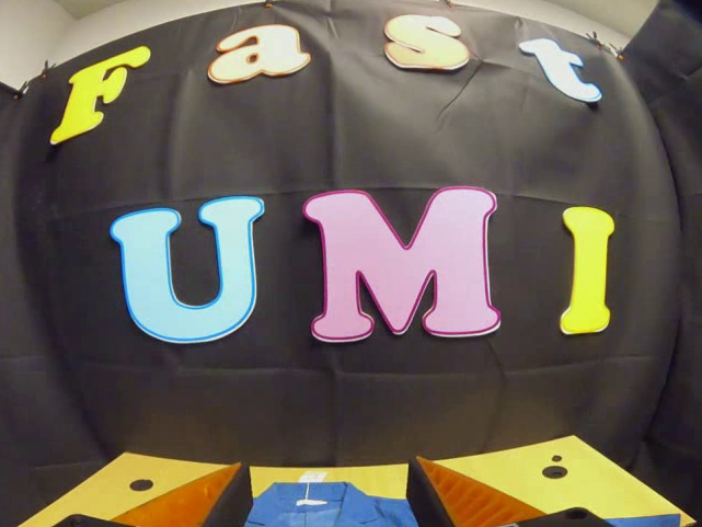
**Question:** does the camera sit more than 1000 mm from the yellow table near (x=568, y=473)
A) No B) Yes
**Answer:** A) No

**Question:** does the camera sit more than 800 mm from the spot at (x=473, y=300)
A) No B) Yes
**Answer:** A) No

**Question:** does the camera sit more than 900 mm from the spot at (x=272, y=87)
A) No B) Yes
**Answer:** A) No

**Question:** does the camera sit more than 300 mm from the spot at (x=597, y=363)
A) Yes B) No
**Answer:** A) Yes

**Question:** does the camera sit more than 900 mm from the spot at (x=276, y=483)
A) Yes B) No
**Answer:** B) No

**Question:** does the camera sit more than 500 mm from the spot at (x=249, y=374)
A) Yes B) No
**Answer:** A) Yes

